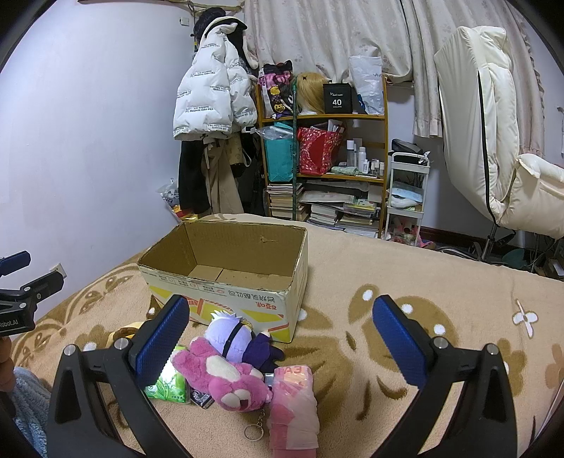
Q1. What's the camera's distance to the pink wrapped pack located at x=294, y=409?
A. 64.1 cm B. 34.1 cm C. 18.1 cm D. 9.6 cm
A1. C.

Q2. Depth to the spot at x=395, y=247, please.
A. 211.0 cm B. 100.0 cm C. 47.4 cm
A2. C.

Q3. When you look at this picture and think about how far things are from the camera, which would you say is nearer, the cluttered bookshelf located at x=323, y=166 or the purple-haired doll located at x=236, y=335?
A. the purple-haired doll B. the cluttered bookshelf
A3. A.

Q4. For the spot at x=441, y=291 and the pink bear plush located at x=226, y=381, which is farther from the camera?
A. the pink bear plush located at x=226, y=381 B. the spot at x=441, y=291
A4. B.

Q5. Compare the depth of the spot at x=213, y=83 and the spot at x=120, y=166. Which is farther?
A. the spot at x=213, y=83 B. the spot at x=120, y=166
A5. B.

Q6. Distance of the spot at x=449, y=232 from the lens?
A. 66.4 cm B. 316.6 cm C. 188.1 cm D. 111.8 cm
A6. D.

Q7. Relative to the spot at x=375, y=355, how far back does the spot at x=160, y=296 sit?
A. 6.3 cm B. 3.7 cm C. 10.8 cm
A7. A.

